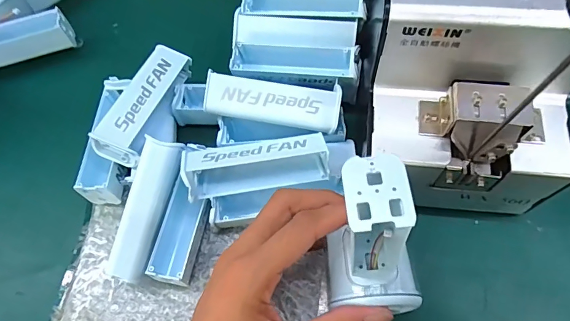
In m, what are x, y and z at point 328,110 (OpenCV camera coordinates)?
(0.032, -0.037, 0.299)

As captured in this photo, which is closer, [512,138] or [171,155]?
[512,138]

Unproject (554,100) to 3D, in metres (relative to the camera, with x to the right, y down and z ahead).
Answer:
(0.172, -0.038, 0.261)

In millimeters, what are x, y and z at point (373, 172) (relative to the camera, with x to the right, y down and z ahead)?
(37, 5, 171)

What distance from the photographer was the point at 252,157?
283 mm

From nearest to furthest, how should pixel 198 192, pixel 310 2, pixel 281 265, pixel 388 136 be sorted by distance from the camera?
1. pixel 281 265
2. pixel 388 136
3. pixel 198 192
4. pixel 310 2

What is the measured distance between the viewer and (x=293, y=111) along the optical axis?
304 mm

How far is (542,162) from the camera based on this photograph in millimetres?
249

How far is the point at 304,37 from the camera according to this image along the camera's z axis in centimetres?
35.2

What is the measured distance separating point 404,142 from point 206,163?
0.13 m

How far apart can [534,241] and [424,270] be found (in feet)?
0.28

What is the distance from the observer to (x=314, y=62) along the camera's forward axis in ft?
1.15

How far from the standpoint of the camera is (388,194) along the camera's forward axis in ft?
0.54

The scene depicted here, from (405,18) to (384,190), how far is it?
0.10 meters

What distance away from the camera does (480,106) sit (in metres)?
0.23

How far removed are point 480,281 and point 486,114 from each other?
13.0 centimetres

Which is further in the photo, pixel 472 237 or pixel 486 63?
pixel 472 237

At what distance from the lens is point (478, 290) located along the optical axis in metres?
0.29

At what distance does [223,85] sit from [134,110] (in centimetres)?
7.1

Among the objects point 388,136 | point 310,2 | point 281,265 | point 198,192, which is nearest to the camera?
point 281,265

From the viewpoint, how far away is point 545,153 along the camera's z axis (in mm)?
251

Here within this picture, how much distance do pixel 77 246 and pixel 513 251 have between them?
0.33m

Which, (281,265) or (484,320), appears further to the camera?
(484,320)
